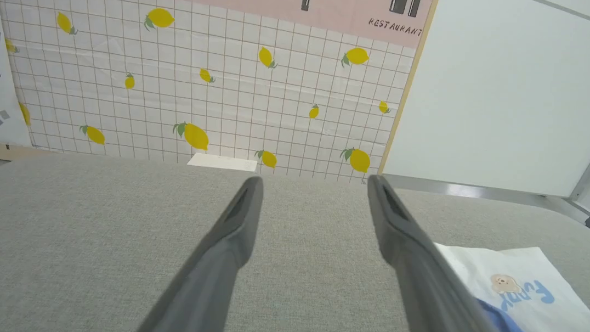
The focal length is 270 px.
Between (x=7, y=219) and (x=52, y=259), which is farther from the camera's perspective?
(x=7, y=219)

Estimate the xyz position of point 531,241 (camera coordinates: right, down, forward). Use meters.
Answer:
(0.387, 0.124, 0.418)

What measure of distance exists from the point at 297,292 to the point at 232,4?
82.1 cm

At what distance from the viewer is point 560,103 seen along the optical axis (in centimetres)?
112.1

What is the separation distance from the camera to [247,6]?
0.790 meters

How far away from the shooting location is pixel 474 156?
4.025ft

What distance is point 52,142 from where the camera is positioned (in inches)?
38.12

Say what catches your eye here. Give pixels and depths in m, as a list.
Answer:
- tiled lemon wall [202, 88]: 0.894 m
- plain white panel [515, 88]: 1.083 m

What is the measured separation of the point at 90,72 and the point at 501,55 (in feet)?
4.887

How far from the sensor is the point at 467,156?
1.225m

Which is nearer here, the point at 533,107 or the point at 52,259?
the point at 52,259

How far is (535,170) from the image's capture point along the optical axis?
1.272m

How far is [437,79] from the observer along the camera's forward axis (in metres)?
1.061

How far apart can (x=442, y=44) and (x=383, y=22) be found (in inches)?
13.77

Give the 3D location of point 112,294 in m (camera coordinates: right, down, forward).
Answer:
(-0.148, 0.105, 0.218)

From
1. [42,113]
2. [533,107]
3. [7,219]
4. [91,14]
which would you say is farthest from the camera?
[533,107]

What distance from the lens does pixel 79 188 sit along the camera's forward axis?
13.49 inches

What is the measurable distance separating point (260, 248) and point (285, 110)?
2.301 ft
